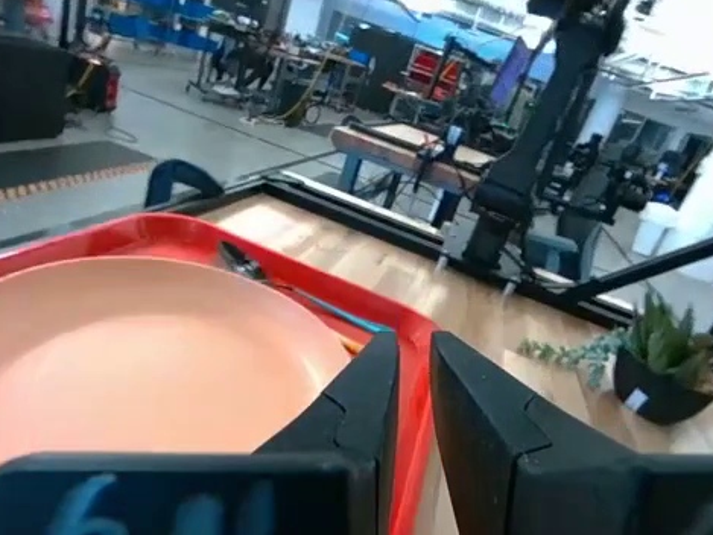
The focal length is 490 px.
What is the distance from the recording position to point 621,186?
5.136ft

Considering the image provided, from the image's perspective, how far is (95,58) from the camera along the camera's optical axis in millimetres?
3759

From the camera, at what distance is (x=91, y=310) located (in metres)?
0.372

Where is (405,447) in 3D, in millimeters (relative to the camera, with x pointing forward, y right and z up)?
(344, 34, -127)

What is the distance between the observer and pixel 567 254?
75.79 inches

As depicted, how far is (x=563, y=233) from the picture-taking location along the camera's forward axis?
2007mm

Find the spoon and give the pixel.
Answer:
[283, 288]

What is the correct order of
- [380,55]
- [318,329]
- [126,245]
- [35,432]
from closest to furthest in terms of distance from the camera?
[35,432] → [318,329] → [126,245] → [380,55]

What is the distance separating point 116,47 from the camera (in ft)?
17.586

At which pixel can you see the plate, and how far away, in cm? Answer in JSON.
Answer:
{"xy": [113, 357], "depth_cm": 34.3}

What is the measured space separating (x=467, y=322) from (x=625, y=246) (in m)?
4.664

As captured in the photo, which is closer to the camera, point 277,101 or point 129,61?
point 277,101

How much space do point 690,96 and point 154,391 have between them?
5.171 meters

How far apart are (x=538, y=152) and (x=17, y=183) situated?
269.0cm

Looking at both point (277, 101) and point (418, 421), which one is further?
point (277, 101)

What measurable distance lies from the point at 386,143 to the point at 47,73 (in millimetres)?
2417

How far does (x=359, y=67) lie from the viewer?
479.6 cm

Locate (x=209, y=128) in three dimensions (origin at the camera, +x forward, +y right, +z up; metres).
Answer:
(4.476, -1.324, 1.251)

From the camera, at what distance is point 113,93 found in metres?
3.960
